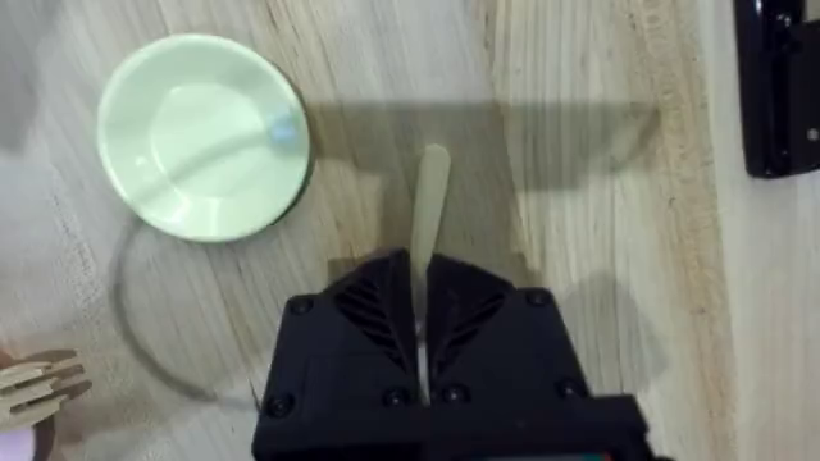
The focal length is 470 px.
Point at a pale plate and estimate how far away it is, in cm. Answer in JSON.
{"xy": [203, 136], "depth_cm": 18.8}
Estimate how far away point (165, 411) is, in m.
0.215
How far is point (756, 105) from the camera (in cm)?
20.1
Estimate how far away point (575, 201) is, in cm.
20.9
